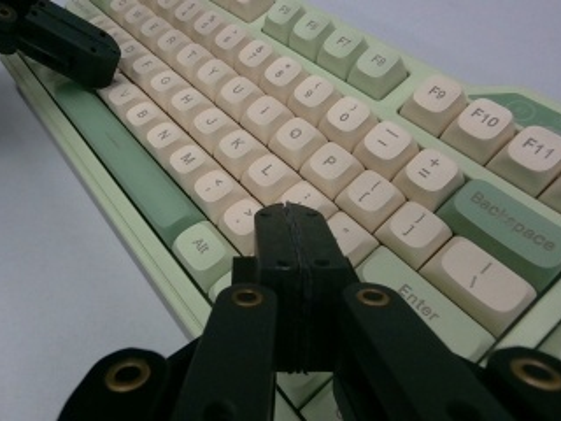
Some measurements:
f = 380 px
d(the surface at (511, 327), the keyboard at (319, 132)): 3.6 inches
distance between the surface at (477, 37) and the surface at (402, 79): 3.4 inches
depth diff the keyboard at (319, 132) - the surface at (511, 327): 1.6 inches
estimated 3D distance, the surface at (214, 113) to the surface at (227, 139): 0.7 inches
